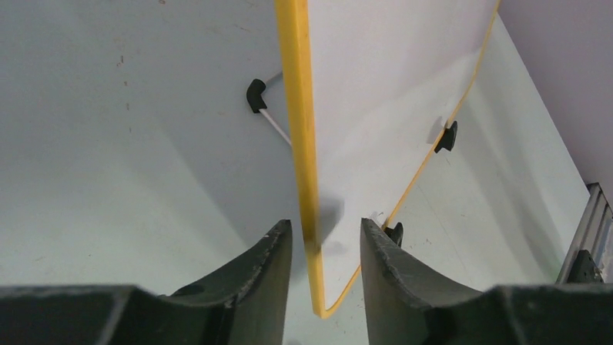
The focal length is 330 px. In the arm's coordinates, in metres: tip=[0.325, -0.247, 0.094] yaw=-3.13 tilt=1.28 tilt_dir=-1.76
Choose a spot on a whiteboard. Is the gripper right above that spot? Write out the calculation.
Whiteboard: pixel (380, 57)
Spot straight below the gripper: (325, 227)
Gap right in the picture ≈ -0.002 m
Gap up in the picture ≈ 0.062 m
Picture right, in the arm's axes = (cos(yaw), sin(yaw)) = (cos(-3.13), sin(-3.13)) = (-1.000, -0.012)
Picture up, in the arm's axes = (-sin(yaw), cos(yaw)) = (0.012, -1.000)
Move = gap right · picture right + gap up · picture up = -0.002 · (-1.000, -0.012) + 0.062 · (0.012, -1.000) = (0.003, -0.062) m
Target = tip + move = (0.325, -0.247) + (0.003, -0.062) = (0.328, -0.309) m
Distance to move = √(0.003² + (-0.062)²) = 0.062 m
Lined up (within 0.02 m)? 0.062 ≥ 0.02, so no
